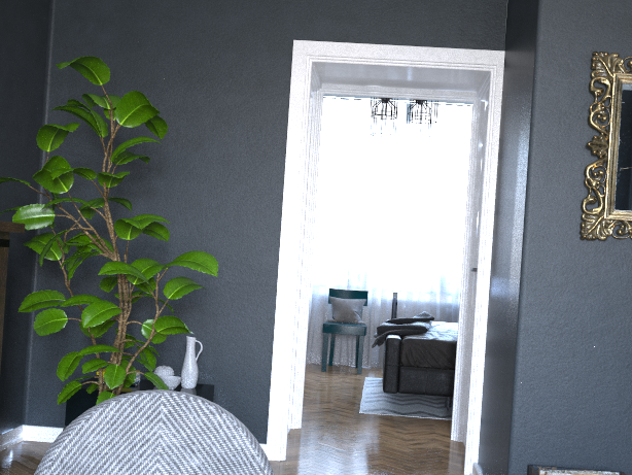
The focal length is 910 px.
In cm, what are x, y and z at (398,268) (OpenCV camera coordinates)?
(90, 34, 986)

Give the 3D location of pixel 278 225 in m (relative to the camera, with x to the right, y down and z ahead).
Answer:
(-0.20, -0.07, 4.99)

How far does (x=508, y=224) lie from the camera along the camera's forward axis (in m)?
4.24

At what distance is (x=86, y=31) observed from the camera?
5.09m

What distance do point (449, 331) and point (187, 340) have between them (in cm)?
290

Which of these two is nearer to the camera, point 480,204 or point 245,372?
point 245,372

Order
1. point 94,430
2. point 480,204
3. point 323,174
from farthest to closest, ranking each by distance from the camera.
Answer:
point 323,174, point 480,204, point 94,430

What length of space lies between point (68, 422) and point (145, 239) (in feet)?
3.56

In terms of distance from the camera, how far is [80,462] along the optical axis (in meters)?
1.79

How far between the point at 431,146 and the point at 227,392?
5.08 metres

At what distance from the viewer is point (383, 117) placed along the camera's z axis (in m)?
7.87

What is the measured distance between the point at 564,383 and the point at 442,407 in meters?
3.43

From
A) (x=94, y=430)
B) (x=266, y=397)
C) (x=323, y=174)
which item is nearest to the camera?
(x=94, y=430)

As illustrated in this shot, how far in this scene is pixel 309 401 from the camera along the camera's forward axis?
7.00 metres

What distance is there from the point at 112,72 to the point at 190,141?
0.58 metres

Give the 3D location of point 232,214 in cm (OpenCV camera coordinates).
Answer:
(-46, -12, 501)

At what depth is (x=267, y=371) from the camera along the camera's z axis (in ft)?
16.3

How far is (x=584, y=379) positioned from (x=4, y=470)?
2.71 meters

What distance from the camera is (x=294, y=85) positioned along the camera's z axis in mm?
4962

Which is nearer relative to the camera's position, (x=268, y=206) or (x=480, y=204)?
(x=268, y=206)

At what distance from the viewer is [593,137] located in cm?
371

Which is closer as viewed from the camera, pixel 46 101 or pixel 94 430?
pixel 94 430

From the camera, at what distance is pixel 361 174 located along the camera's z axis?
952 cm
